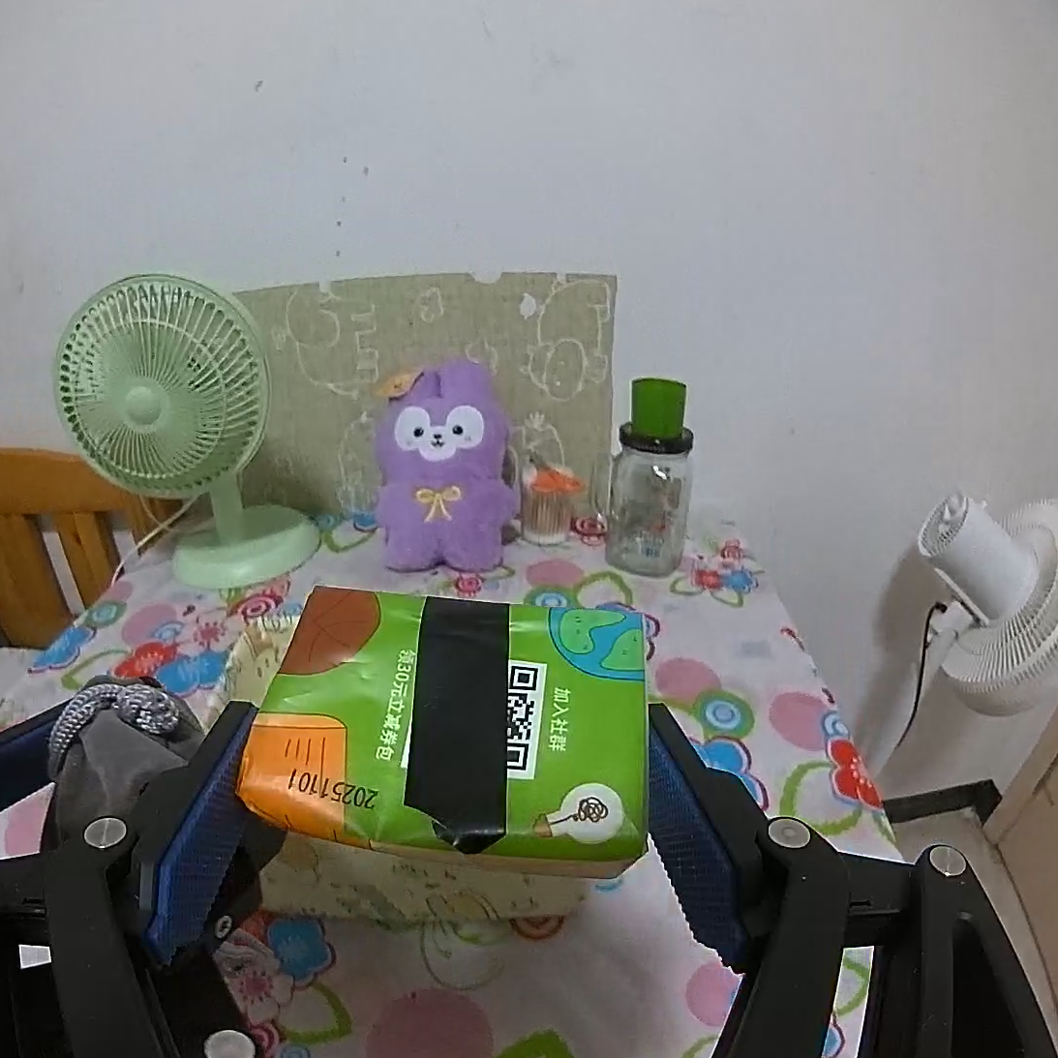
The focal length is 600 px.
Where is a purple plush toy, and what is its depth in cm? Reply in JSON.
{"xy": [442, 507], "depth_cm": 57.7}
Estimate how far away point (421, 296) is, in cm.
61.4
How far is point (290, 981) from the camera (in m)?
0.240
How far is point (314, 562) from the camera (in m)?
0.633
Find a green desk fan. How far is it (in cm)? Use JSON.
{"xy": [158, 367], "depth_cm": 44.5}
